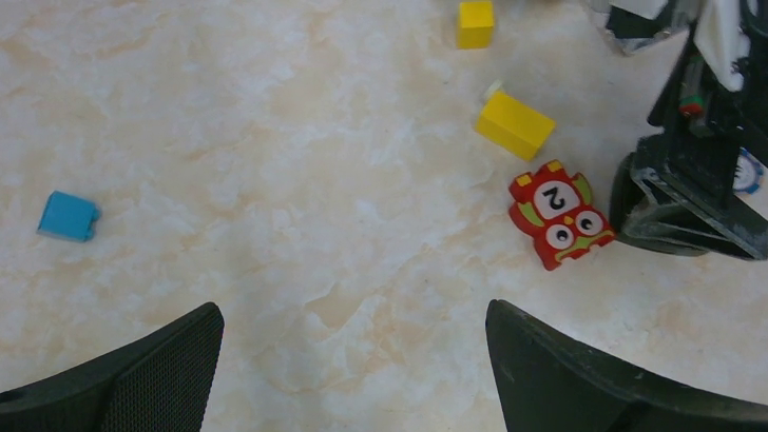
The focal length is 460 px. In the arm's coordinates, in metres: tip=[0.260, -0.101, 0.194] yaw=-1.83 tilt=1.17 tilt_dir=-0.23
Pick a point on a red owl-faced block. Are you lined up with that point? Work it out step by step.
Red owl-faced block: at (552, 213)
Going straight down, the gripper lands at: (372, 356)
Offset right in the image: about 0.127 m
Offset up in the image: about 0.096 m
Image right, in the arm's axes = (cos(yaw), sin(yaw)) = (cos(-1.83), sin(-1.83)) = (-0.256, -0.967)
Image up, in the arm's axes = (-sin(yaw), cos(yaw)) = (0.967, -0.256)
Move = offset right * image right + offset up * image up = 0.127 * (-0.256, -0.967) + 0.096 * (0.967, -0.256) = (0.060, -0.147) m
New position = tip + move = (0.260, -0.101) + (0.060, -0.147) = (0.320, -0.248) m
Distance to move = sqrt(0.060^2 + (-0.147)^2) = 0.159 m
Lined up (within 0.02 m)? 0.159 >= 0.02, so no
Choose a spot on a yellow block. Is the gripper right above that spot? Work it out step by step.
Yellow block: at (512, 123)
Going straight down, the gripper lands at: (372, 356)
Offset right in the image: about 0.104 m
Offset up in the image: about 0.163 m
Image right, in the arm's axes = (cos(yaw), sin(yaw)) = (cos(-1.83), sin(-1.83)) = (-0.256, -0.967)
Image up, in the arm's axes = (-sin(yaw), cos(yaw)) = (0.967, -0.256)
Move = offset right * image right + offset up * image up = 0.104 * (-0.256, -0.967) + 0.163 * (0.967, -0.256) = (0.131, -0.142) m
New position = tip + move = (0.260, -0.101) + (0.131, -0.142) = (0.391, -0.243) m
Distance to move = sqrt(0.131^2 + (-0.142)^2) = 0.193 m
Lined up (within 0.02 m)? 0.193 >= 0.02, so no
